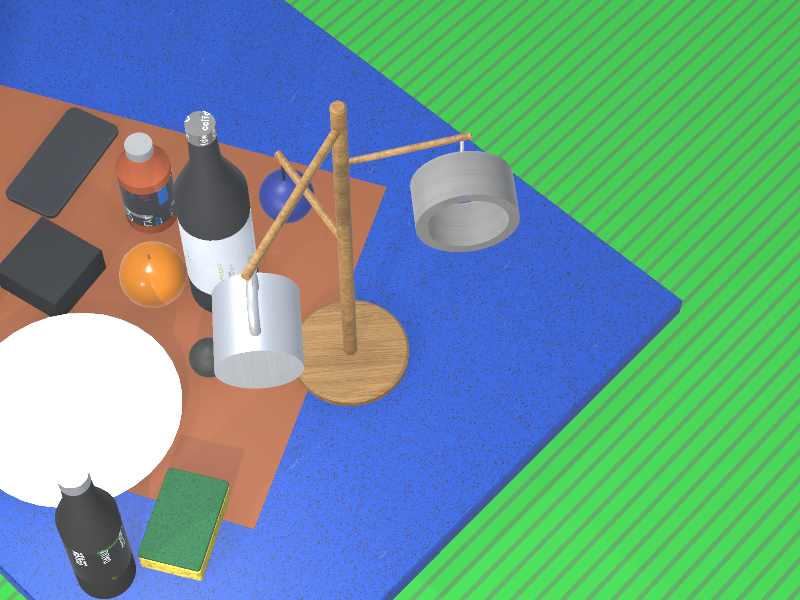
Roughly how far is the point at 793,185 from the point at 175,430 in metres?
1.457

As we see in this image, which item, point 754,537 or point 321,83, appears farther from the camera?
point 754,537

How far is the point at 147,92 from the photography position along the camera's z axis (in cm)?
221.5

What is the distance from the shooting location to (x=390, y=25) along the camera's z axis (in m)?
3.261

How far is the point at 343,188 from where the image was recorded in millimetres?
1746

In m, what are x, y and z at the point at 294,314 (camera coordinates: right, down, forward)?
(-0.093, 0.013, 1.661)

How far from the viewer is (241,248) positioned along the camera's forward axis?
196.8 centimetres

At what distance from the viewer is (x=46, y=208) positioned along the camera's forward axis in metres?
2.123

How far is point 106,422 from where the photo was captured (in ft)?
6.533

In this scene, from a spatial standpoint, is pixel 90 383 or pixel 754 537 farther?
pixel 754 537

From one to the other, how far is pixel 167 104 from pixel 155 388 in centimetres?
38.0

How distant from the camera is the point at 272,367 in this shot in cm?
165.6

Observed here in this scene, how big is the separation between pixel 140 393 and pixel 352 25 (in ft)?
4.567

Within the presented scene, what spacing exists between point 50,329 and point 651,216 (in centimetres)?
129.9

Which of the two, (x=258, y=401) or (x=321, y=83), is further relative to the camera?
(x=321, y=83)

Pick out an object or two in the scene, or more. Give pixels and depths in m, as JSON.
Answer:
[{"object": "phone", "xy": [62, 162], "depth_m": 2.154}, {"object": "sponge", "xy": [184, 524], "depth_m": 1.904}]

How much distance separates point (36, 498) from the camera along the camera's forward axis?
193.5 centimetres

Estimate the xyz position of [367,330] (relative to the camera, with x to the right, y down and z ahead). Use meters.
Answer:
(-0.035, 0.033, 2.036)
